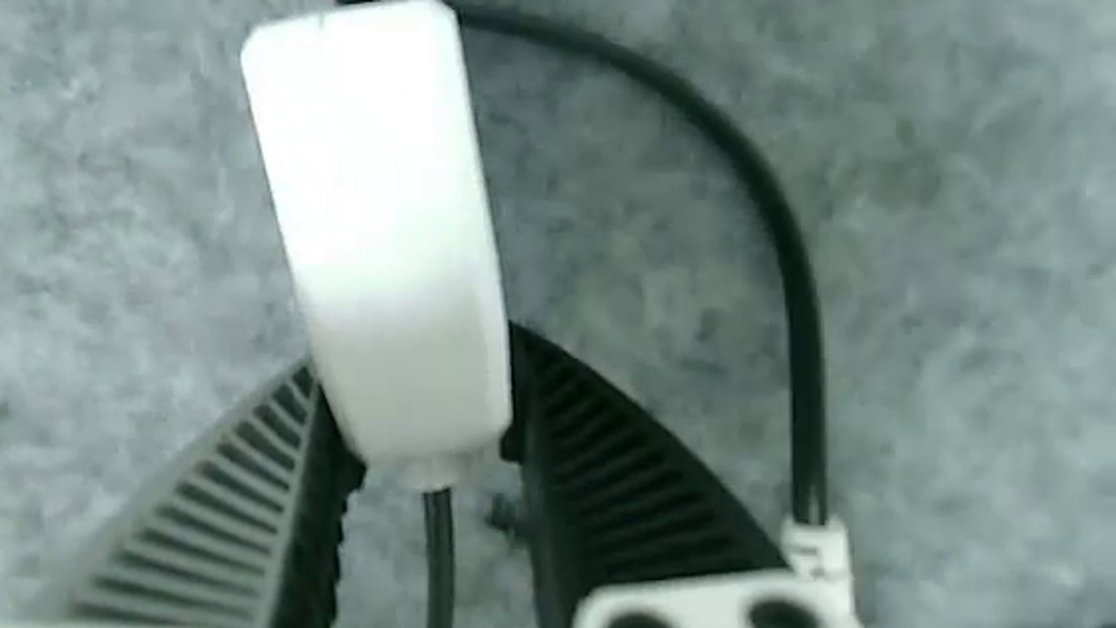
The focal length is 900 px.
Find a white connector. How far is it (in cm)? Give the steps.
Pixel: (357, 90)
Edges: (291, 269), (491, 227)
Size in pixels = √((491 - 291)² + (269 - 227)²) = 204 px
Real size ≈ 2.1 cm
Distance from the camera = focal length × real size / size in pixels = 900 × 2.1 / 204 = 9.3 cm
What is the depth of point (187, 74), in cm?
12.9
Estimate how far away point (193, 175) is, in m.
0.134
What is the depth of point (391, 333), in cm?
9.5
